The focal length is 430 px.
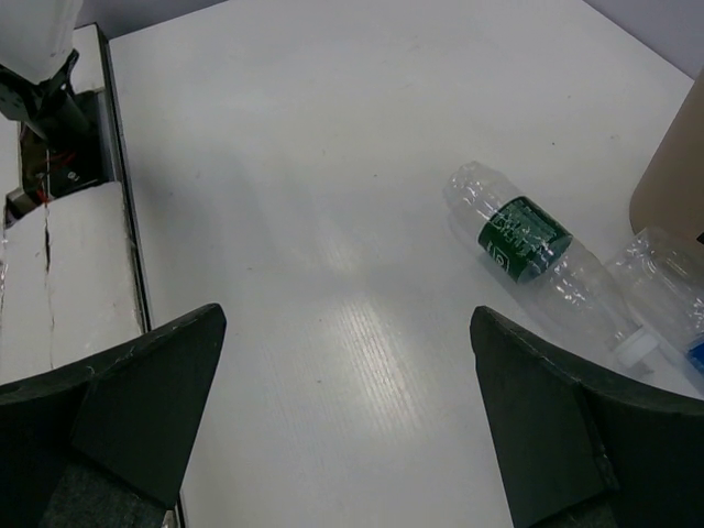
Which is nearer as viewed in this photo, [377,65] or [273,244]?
[273,244]

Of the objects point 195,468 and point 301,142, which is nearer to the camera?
point 195,468

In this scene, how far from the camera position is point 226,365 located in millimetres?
407

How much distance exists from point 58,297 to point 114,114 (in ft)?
0.98

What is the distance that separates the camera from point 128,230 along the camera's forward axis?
49.8cm

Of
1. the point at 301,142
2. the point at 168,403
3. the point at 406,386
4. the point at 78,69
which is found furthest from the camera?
the point at 78,69

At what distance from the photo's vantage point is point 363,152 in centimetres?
53.0

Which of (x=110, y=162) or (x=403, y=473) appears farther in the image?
(x=110, y=162)

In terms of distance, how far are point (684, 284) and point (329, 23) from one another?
605 mm

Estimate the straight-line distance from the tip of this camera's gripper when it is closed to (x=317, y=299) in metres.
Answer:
0.29

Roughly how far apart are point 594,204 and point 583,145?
0.282ft

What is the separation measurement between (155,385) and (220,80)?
0.63 meters

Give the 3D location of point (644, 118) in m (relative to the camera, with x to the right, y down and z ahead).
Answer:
(0.338, -0.171, 0.510)

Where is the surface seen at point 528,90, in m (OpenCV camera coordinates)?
(0.216, -0.221, 0.556)

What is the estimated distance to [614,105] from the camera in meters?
0.53

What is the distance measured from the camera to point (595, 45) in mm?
587

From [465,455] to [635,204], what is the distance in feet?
0.98

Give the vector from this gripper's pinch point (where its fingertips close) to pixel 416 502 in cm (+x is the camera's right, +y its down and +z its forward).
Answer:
(4.8, 16.8, 18.3)

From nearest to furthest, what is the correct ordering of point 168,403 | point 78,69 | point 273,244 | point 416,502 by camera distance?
point 168,403 → point 416,502 → point 273,244 → point 78,69

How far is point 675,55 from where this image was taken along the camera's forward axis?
544 millimetres

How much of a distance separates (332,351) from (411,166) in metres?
0.24

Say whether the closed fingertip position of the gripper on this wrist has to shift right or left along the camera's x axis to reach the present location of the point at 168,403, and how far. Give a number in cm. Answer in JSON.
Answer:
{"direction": "left", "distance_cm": 4.4}

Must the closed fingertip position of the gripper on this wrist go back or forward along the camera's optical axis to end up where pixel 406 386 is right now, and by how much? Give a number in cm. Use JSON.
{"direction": "forward", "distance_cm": 22.9}

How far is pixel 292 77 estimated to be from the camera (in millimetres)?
623

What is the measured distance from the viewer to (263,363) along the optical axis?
40.4cm

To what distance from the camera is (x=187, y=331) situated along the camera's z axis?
121mm

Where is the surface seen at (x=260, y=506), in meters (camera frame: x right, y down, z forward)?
(-0.081, 0.197, 0.342)
